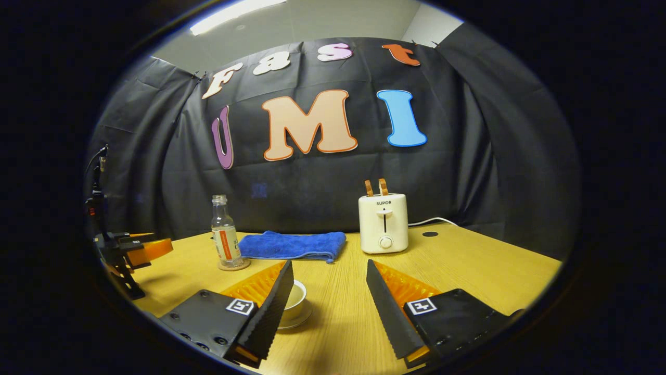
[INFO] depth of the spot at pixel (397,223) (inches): 15
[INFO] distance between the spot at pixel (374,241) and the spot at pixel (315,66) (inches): 39
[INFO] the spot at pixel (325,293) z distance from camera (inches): 10
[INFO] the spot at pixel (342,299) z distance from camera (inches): 9
